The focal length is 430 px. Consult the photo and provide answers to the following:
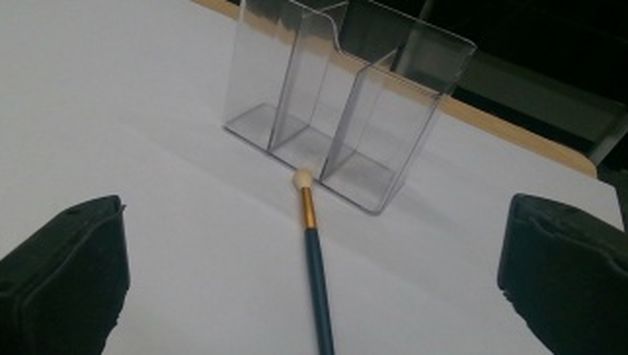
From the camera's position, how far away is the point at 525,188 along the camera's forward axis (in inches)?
13.88

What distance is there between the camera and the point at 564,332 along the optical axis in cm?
7.9

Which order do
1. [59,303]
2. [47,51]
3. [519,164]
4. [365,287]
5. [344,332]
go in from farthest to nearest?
1. [519,164]
2. [47,51]
3. [365,287]
4. [344,332]
5. [59,303]

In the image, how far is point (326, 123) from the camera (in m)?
0.26

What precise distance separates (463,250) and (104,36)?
1.109ft

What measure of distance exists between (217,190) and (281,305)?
84 mm

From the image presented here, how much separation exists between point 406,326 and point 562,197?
8.58 inches

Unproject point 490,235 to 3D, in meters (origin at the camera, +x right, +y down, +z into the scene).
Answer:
(0.116, 0.038, 0.292)

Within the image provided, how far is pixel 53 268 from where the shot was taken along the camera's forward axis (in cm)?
6.1

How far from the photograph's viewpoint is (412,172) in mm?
325

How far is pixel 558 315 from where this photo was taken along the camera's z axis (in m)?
0.08

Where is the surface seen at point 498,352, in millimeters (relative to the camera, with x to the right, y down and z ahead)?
(91, 87, 218)

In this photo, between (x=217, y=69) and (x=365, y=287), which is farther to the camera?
(x=217, y=69)

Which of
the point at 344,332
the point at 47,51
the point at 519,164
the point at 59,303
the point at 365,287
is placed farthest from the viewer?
the point at 519,164

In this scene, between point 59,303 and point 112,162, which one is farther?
point 112,162

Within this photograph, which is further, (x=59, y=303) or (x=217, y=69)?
(x=217, y=69)

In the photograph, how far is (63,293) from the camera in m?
0.06

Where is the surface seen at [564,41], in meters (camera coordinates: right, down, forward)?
(0.914, -0.497, 1.649)

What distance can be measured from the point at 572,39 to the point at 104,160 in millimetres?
1819

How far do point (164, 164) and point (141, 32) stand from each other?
0.20m

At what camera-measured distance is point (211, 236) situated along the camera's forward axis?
222 mm

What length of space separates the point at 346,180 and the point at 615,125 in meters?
1.64

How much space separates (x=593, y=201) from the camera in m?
0.37
